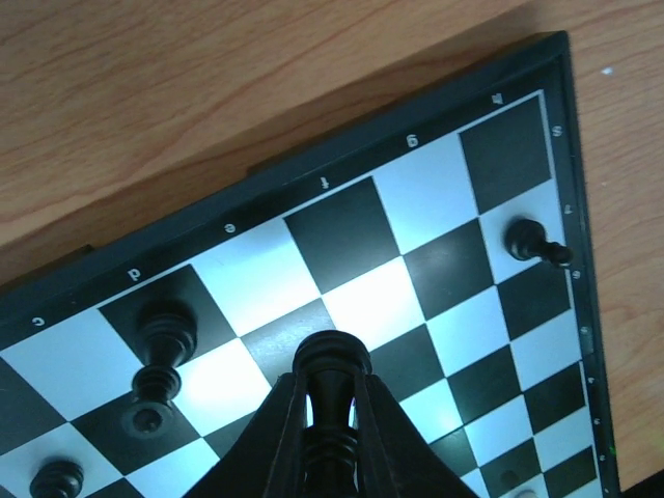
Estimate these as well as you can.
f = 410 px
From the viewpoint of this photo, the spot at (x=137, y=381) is 4.2 inches away.
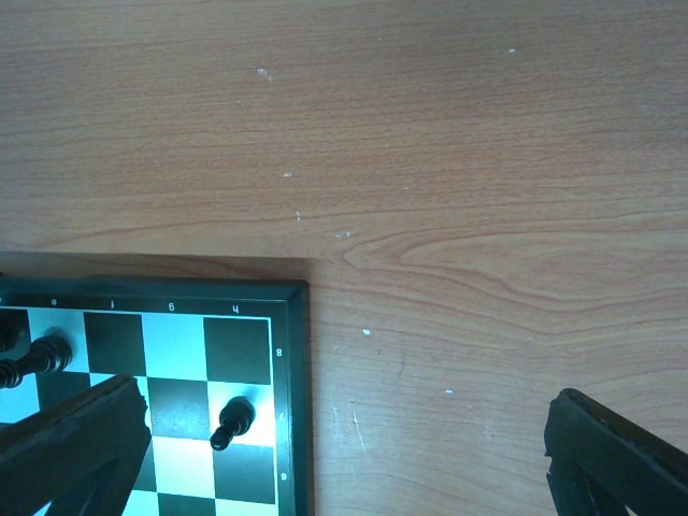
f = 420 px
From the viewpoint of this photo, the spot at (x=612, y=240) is 7.0 inches away.
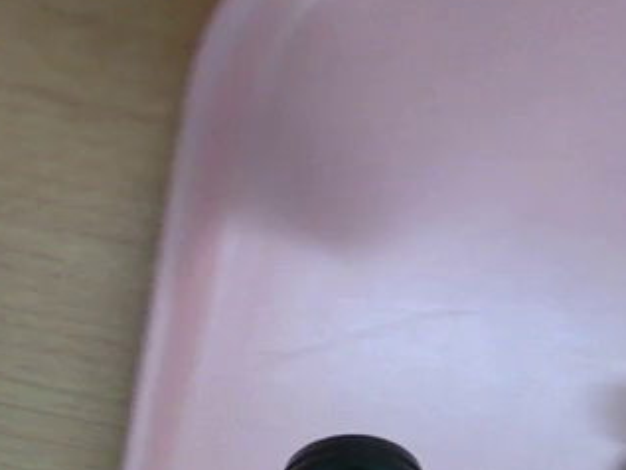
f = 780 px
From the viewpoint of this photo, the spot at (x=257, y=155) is 4.5 inches away.
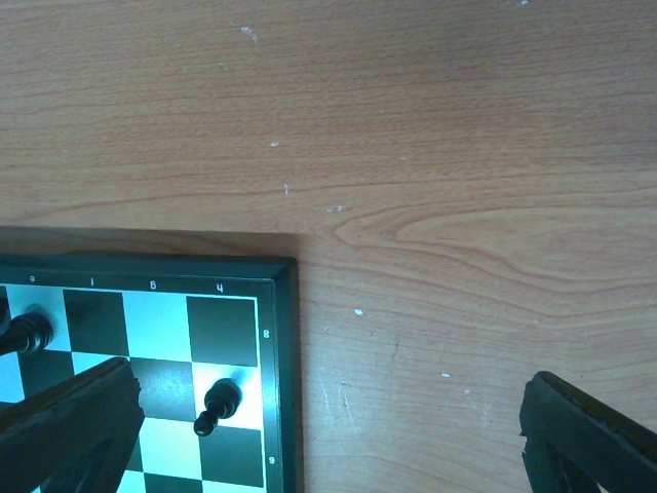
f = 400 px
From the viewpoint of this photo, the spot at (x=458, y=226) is 6.6 inches away.
